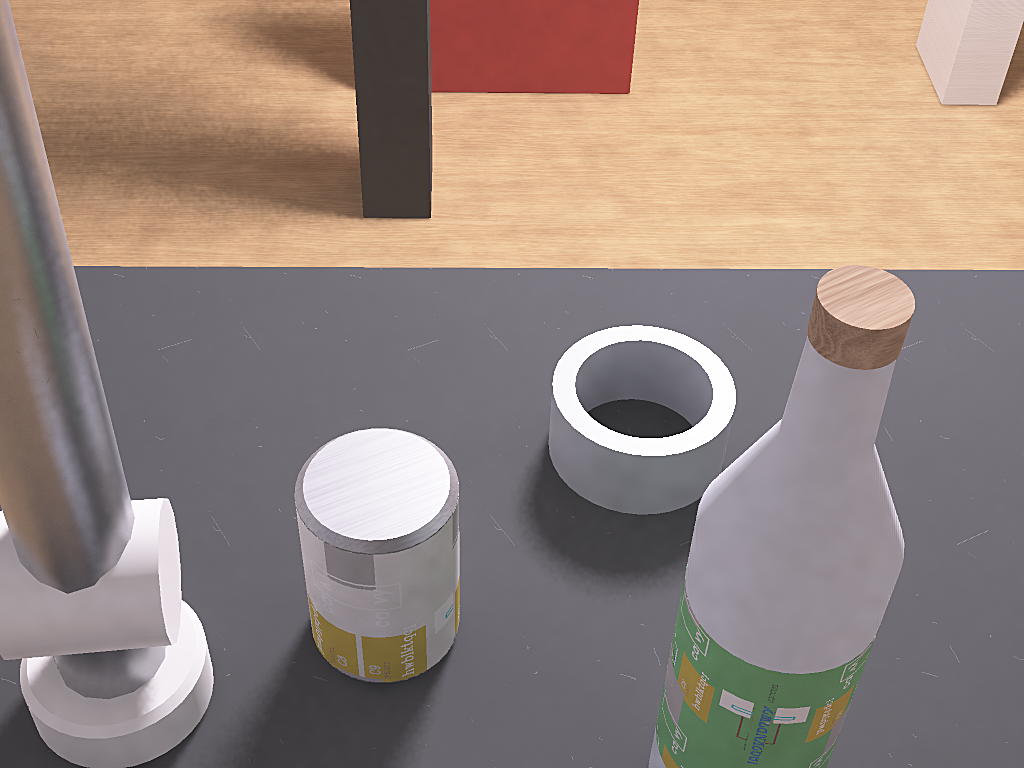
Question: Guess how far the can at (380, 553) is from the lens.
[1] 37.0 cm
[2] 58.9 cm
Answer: [2]

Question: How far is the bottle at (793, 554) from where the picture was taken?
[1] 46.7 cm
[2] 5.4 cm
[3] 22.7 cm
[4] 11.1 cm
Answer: [1]

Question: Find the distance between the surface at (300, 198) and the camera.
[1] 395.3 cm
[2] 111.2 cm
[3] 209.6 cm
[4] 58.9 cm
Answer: [3]

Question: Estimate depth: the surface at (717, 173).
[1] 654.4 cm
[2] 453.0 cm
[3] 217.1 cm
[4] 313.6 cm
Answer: [3]

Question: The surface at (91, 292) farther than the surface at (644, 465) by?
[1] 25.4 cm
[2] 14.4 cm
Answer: [2]

